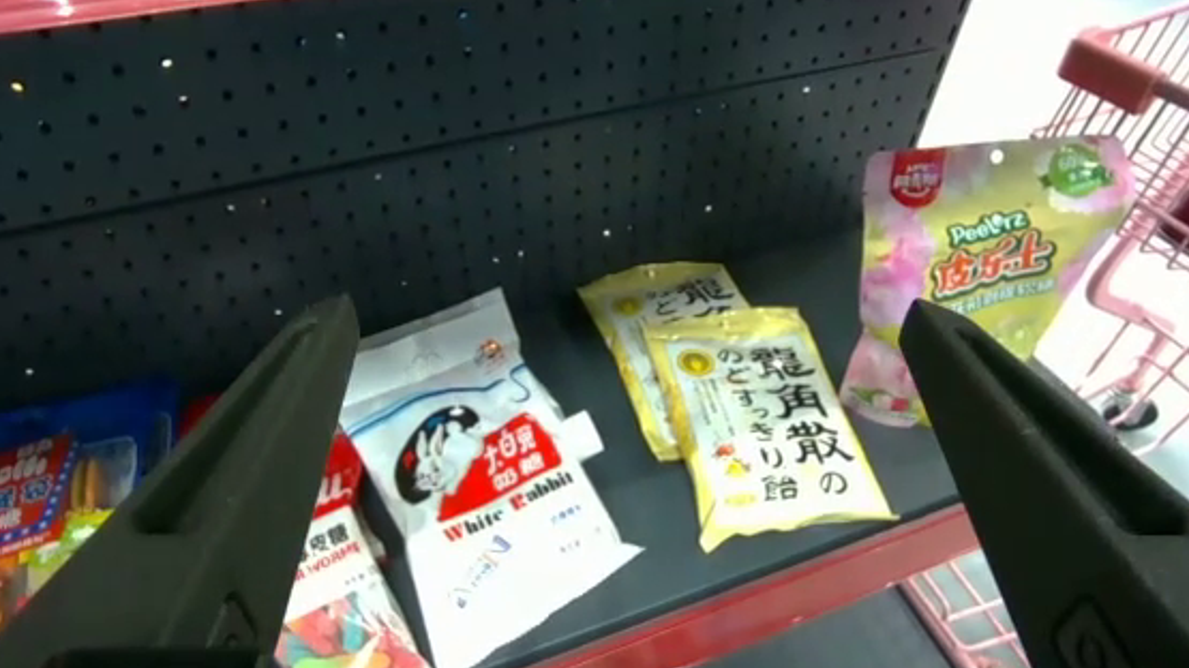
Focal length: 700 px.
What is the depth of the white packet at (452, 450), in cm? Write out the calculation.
True size ≈ 22.6 cm
Opposite edges: (389, 332), (543, 619)
Size in pixels = √((543 - 389)² + (619 - 332)²) = 326 px
Distance = focal length × true size / size in pixels = 700 × 22.6 / 326 = 48.5 cm
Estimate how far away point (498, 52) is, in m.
0.46
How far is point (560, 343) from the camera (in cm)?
57.5
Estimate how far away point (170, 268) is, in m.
0.47
